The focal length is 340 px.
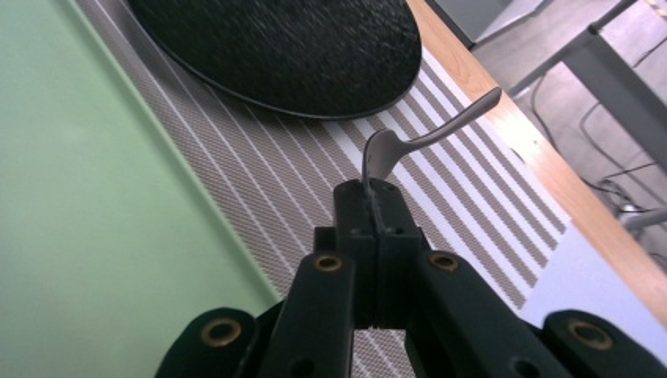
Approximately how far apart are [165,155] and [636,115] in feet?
4.552

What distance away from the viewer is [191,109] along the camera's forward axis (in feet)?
0.634

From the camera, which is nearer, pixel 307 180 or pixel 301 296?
pixel 301 296

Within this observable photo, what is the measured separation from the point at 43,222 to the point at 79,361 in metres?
0.059

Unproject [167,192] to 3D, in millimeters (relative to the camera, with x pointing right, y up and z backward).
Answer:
(-81, -2, -166)

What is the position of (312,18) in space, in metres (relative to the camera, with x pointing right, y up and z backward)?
(-0.015, 0.126, -0.252)

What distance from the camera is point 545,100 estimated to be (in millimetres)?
1869

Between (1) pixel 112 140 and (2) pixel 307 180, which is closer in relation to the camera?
(1) pixel 112 140

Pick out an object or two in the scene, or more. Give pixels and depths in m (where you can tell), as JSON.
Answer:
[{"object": "silver utensil", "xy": [428, 134]}, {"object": "black textured plate", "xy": [291, 48], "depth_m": 0.233}]

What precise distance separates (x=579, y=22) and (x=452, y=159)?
123.77 inches

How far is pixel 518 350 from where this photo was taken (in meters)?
0.050

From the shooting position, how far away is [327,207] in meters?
0.200

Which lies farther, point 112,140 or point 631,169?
point 631,169

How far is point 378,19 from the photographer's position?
27.1 cm

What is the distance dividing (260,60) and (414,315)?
0.188 metres

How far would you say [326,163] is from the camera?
0.213m

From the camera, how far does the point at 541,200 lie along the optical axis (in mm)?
278

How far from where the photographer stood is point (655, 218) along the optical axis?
4.035 feet
